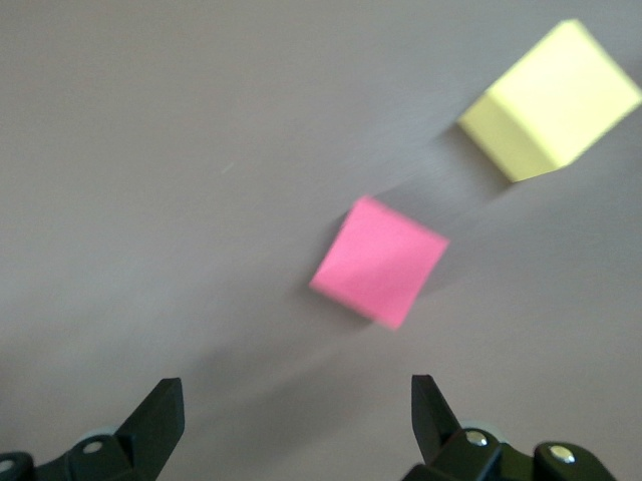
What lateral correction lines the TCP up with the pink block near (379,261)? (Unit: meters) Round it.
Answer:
0.05 m to the right or so.
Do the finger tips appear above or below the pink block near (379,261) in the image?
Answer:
In the image, the finger tips are below the pink block near (379,261).
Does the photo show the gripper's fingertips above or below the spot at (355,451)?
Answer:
In the photo, the gripper's fingertips are above the spot at (355,451).
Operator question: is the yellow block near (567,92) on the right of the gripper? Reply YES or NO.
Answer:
YES
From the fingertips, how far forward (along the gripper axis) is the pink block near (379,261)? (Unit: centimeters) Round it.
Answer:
Roughly 7 cm ahead of the tips.
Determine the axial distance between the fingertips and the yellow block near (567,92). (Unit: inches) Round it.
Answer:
Close to 3 in.
